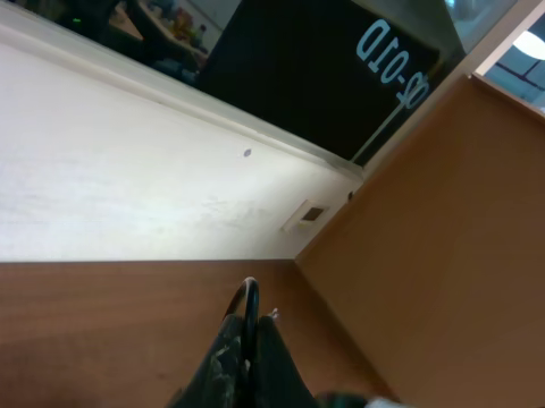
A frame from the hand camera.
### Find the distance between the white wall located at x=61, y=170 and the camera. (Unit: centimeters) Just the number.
53.6

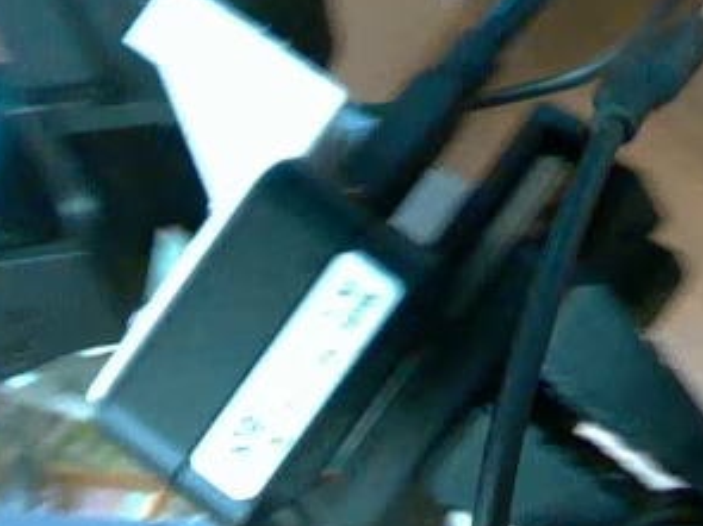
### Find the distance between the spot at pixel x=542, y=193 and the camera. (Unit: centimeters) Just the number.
15.1

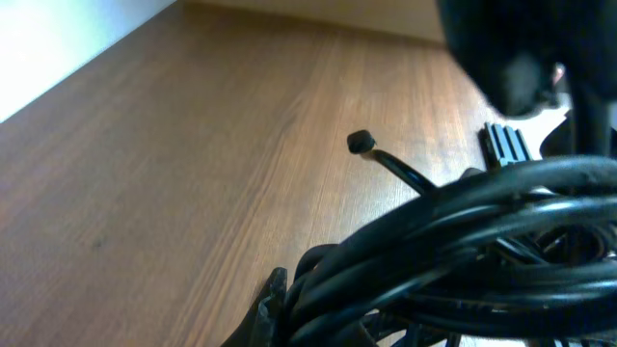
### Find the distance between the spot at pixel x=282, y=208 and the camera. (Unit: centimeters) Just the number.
40.3

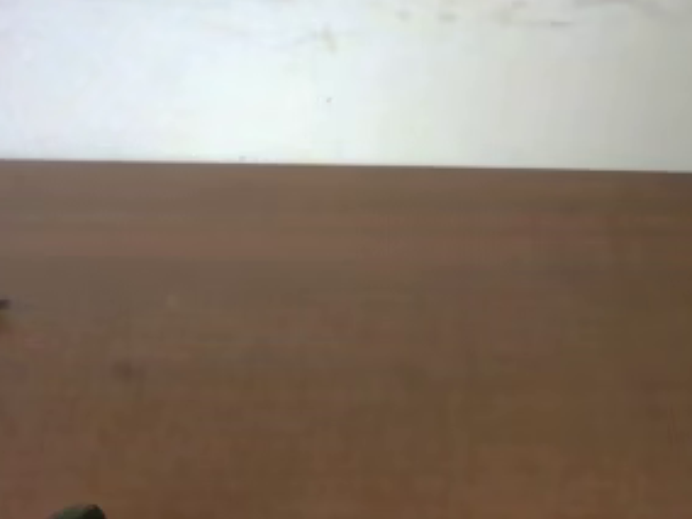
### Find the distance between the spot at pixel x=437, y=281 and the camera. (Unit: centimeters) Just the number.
47.3

